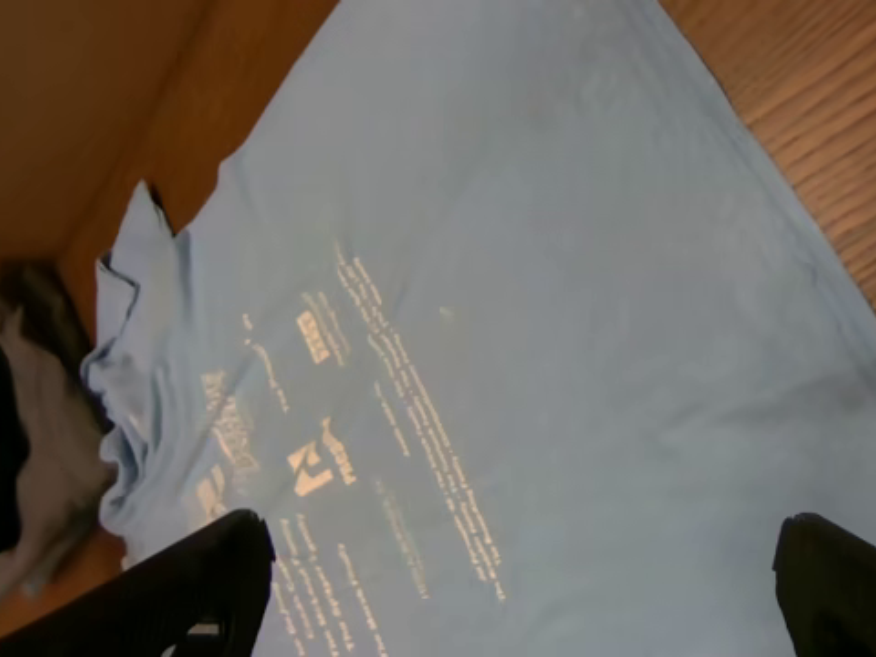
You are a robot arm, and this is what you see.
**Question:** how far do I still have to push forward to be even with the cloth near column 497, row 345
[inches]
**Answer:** 9.9 inches.

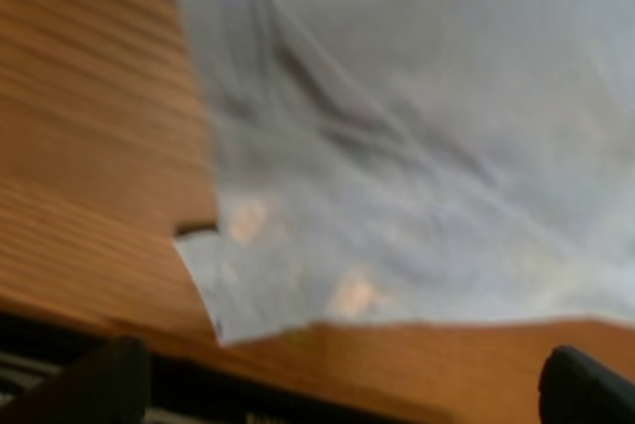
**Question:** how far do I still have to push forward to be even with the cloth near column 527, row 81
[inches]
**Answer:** 3.4 inches.

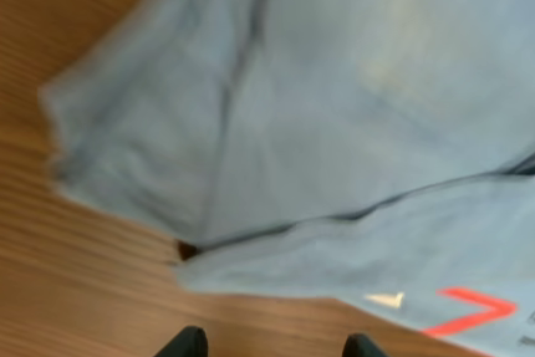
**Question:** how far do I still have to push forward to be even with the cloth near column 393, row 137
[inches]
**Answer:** 4.1 inches.

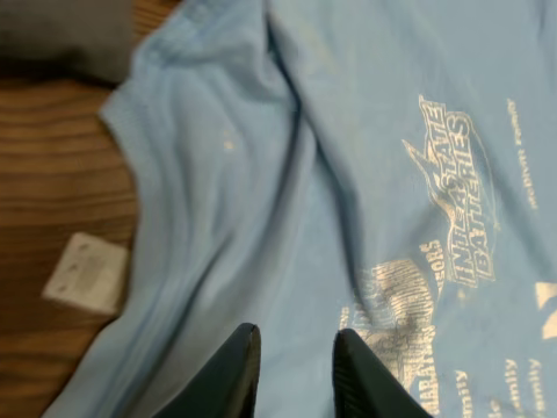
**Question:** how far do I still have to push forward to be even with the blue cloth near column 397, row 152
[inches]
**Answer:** 5.7 inches.

